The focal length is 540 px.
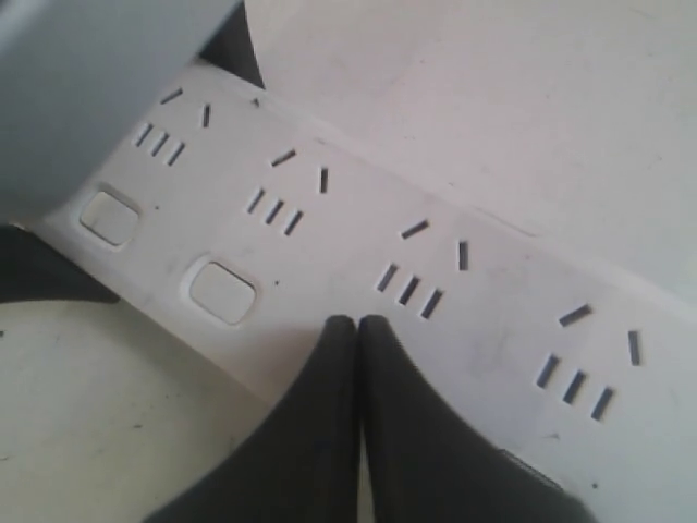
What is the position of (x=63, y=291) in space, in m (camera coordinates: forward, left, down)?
(0.130, 0.068, 0.012)

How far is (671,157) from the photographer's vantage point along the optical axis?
0.477 ft

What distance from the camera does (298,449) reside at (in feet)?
0.247

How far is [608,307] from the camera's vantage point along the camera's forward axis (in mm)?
108

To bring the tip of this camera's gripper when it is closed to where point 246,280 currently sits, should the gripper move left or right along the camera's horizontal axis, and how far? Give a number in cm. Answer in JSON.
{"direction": "left", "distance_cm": 2.2}

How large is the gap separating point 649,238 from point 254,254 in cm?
10.1

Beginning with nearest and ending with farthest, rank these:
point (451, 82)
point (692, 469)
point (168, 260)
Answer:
point (692, 469) < point (168, 260) < point (451, 82)

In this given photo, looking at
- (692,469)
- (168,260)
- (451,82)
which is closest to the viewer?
(692,469)

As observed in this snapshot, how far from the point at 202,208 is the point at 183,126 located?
2.3 centimetres

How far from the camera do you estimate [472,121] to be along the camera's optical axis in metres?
0.155

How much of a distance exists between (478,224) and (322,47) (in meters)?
0.084

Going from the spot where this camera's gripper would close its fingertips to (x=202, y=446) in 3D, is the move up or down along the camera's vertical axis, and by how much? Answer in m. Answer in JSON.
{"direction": "down", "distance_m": 0.022}

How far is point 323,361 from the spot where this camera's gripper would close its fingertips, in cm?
2.3

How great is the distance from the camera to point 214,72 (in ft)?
0.453

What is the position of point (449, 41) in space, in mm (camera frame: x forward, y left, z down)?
(163, -31, -60)

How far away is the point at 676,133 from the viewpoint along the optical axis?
0.147 meters

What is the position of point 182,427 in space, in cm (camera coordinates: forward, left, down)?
(14.2, 4.3, 4.9)

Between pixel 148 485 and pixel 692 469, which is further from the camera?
pixel 148 485

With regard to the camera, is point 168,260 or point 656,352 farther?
point 168,260

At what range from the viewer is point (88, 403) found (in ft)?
0.482

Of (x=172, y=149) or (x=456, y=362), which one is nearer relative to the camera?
(x=456, y=362)

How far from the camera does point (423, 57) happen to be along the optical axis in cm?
16.3

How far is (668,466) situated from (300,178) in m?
0.093

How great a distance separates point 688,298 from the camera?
5.26 inches

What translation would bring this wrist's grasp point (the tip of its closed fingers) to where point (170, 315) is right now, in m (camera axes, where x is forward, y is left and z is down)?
(0.004, 0.040, -0.015)

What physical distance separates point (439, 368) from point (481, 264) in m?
0.024

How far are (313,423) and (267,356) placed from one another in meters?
0.037
